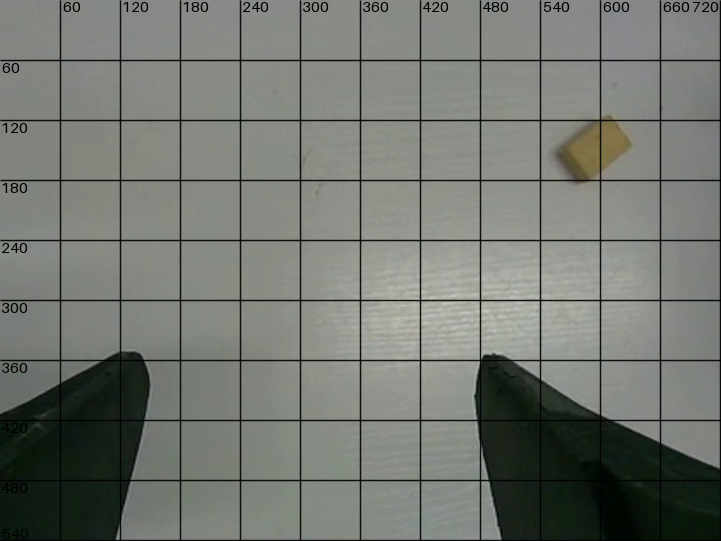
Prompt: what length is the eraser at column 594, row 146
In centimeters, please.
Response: around 3.6 centimeters

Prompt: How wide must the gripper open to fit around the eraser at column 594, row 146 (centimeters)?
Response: I'd estimate 2.4 centimeters.

